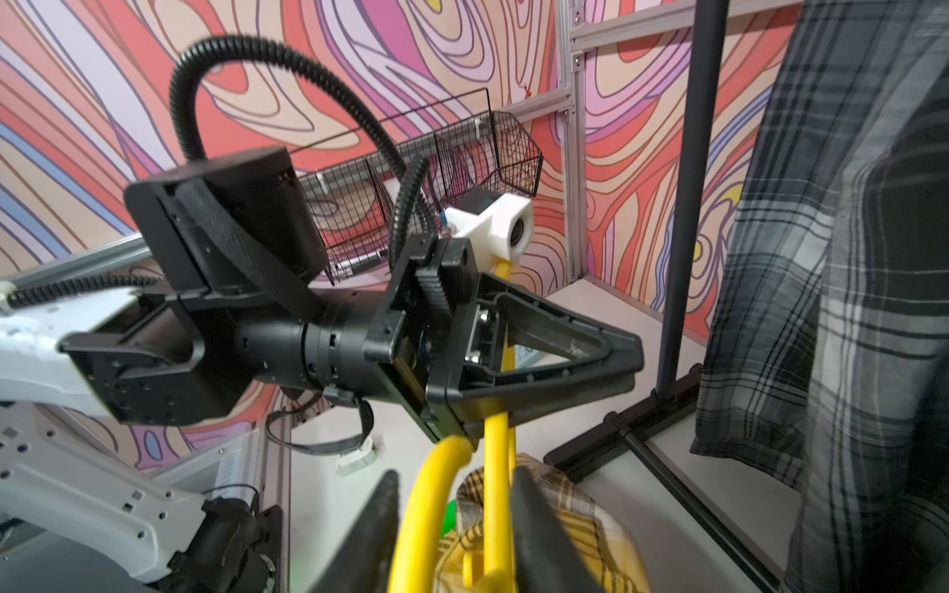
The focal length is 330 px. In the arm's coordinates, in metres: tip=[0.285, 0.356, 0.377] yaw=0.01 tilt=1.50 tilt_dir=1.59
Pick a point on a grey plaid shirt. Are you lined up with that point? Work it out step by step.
Grey plaid shirt: at (825, 396)
Where the gripper would land if lowered vertically: (488, 540)
Error right in the image: about 0.177 m
Error up in the image: about 0.070 m
Image right, in the arm's axes = (cos(yaw), sin(yaw)) = (cos(0.01), sin(0.01)) = (1.000, 0.010)
Image up, in the arm's axes = (-sin(yaw), cos(yaw)) = (-0.010, 1.000)
Move = error right * image right + error up * image up = 0.177 * (1.000, 0.010) + 0.070 * (-0.010, 1.000) = (0.176, 0.072) m
New position = tip + move = (0.285, 0.356) + (0.176, 0.072) = (0.461, 0.428) m
Length of the move = sqrt(0.176^2 + 0.072^2) = 0.190 m
Lined up (within 0.02 m)? 0.190 >= 0.02, so no
